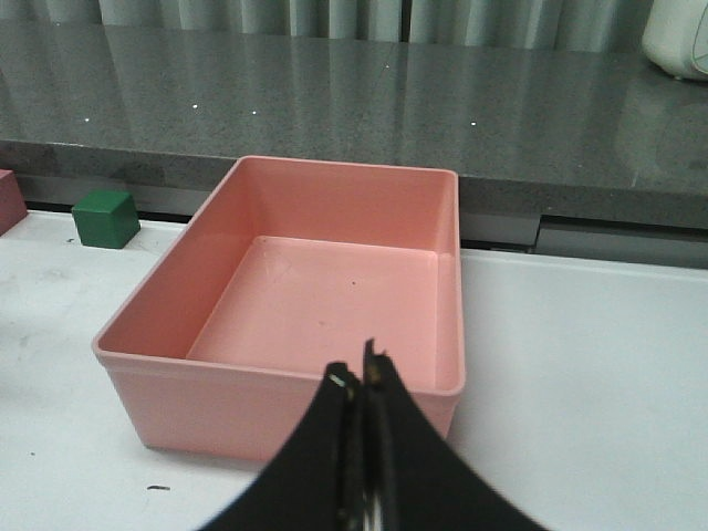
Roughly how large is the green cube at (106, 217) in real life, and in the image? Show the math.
Real span ~ 6.6 cm
Edge pixels: (106, 190), (106, 247)
Span in pixels = 247 - 190 = 57 px
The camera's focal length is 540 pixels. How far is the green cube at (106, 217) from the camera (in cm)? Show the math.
Depth = focal length * real span / span in pixels = 540 * 6.6 / 57 = 62.5 cm
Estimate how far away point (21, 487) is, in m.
0.38
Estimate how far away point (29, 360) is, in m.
0.48
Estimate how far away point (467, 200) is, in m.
0.61
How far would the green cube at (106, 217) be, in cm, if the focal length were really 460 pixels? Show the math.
Depth = focal length * real span / span in pixels = 460 * 6.6 / 57 = 53.3 cm
